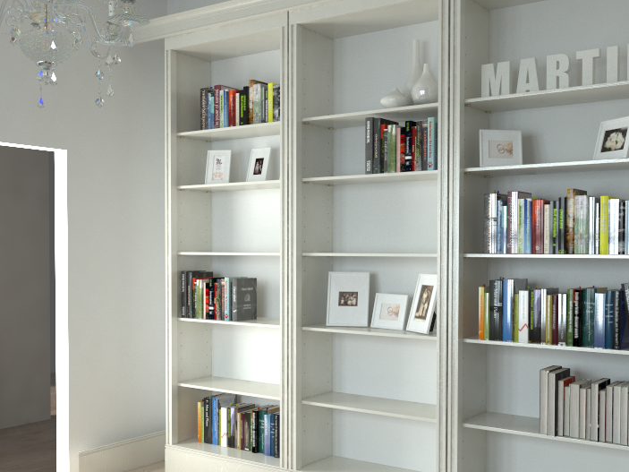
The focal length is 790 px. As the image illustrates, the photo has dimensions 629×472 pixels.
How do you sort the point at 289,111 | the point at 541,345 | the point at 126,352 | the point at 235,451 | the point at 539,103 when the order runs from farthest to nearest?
the point at 126,352, the point at 235,451, the point at 289,111, the point at 539,103, the point at 541,345

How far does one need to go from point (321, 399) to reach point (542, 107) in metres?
1.94

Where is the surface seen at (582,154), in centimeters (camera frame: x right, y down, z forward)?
(128, -39, 379)

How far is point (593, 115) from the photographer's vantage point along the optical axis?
12.3ft

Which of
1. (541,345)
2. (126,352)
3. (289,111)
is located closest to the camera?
(541,345)

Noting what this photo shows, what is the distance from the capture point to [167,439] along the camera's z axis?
16.1ft

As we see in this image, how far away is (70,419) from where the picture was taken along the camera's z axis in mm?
4788

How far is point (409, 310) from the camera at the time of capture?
4.33 meters

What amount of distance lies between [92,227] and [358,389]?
1920 mm

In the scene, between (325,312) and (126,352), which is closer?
(325,312)

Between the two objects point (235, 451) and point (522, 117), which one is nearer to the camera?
point (522, 117)

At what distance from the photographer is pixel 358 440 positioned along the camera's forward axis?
4.52 metres

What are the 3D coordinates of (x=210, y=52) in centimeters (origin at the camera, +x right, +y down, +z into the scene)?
(-64, -114, 499)

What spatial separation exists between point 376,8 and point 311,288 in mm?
1539

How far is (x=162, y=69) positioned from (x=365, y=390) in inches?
101

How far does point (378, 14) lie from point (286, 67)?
0.58 m

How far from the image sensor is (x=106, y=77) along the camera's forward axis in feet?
16.6

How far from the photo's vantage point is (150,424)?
5.30m

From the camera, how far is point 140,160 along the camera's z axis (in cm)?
527

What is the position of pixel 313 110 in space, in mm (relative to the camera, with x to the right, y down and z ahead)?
(-4, -703, 4500)

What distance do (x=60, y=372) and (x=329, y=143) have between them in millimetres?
2139

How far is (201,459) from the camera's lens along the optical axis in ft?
15.5

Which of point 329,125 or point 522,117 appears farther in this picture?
point 329,125
